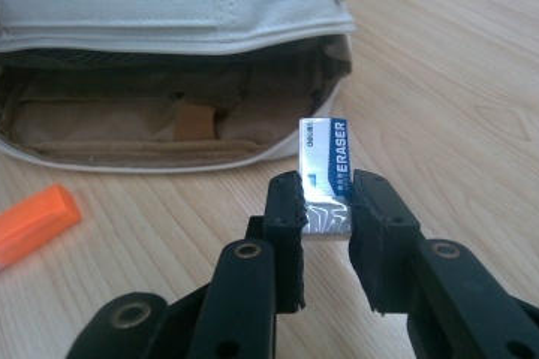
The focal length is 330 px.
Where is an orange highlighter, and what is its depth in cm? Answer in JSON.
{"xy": [35, 220], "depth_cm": 16.4}
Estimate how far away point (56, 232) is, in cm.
16.9
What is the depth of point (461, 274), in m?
0.06
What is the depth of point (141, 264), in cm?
15.8
